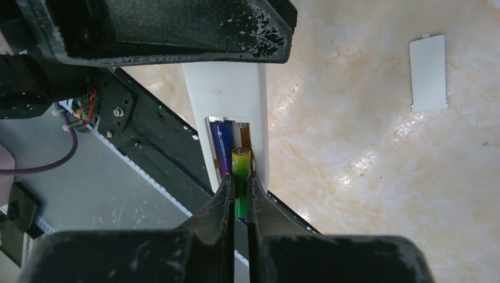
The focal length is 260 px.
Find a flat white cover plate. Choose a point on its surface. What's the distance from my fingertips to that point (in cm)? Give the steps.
Where the fingertips would meet: pixel (243, 178), depth ≈ 14.9 cm
Flat white cover plate: pixel (428, 72), depth ≈ 21.3 cm
Forward = object depth - fingertip depth = 21.3 - 14.9 = 6.4 cm
Right of the fingertips ≈ 15.5 cm
Down from the fingertips ≈ -8.1 cm
Straight-line distance = sqrt(forward^2 + right^2 + down^2) = sqrt(6.4^2 + 15.5^2 + (-8.1)^2) = 18.6 cm
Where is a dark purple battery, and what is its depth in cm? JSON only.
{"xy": [221, 152], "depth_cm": 14.0}
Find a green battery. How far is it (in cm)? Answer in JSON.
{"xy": [240, 165], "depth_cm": 13.5}
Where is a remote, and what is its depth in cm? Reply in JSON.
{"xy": [227, 100], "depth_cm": 11.8}
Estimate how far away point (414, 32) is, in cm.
20.8
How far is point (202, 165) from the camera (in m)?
0.347
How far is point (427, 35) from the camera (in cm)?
20.6
